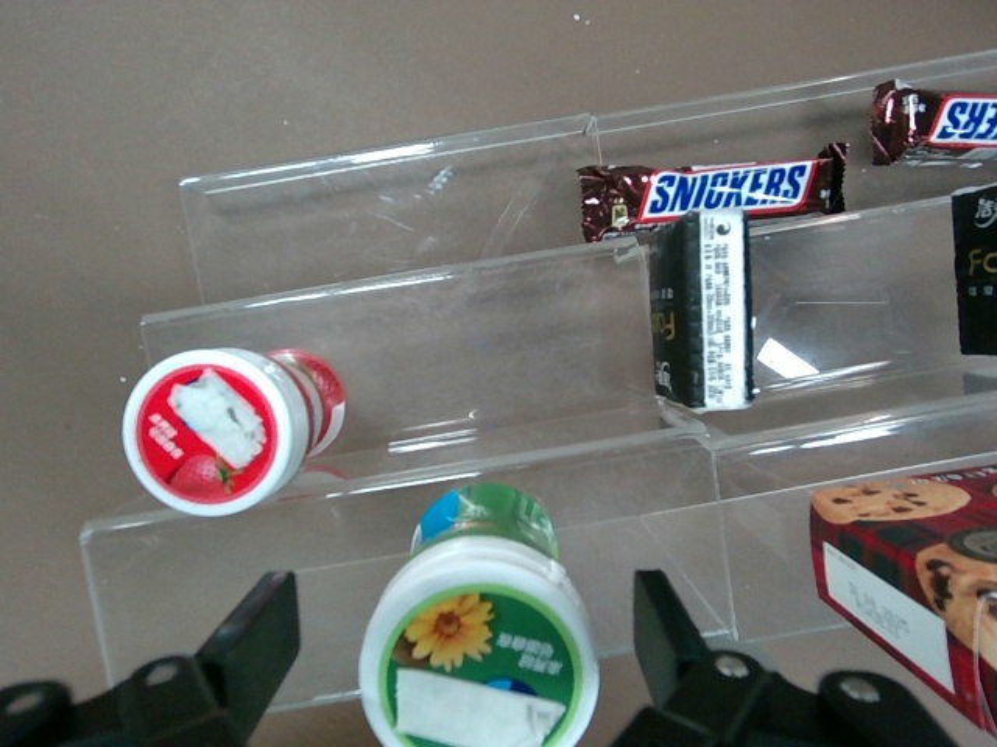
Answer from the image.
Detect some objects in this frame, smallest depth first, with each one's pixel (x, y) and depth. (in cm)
1. green white plastic bottle: [482, 638], 13.1 cm
2. red cookie box: [908, 562], 16.2 cm
3. red white plastic bottle: [211, 431], 19.1 cm
4. black small box: [700, 262], 22.0 cm
5. Snickers candy bar: [908, 123], 31.7 cm
6. clear plastic tiered rack: [458, 305], 31.7 cm
7. Snickers candy bar: [616, 201], 32.1 cm

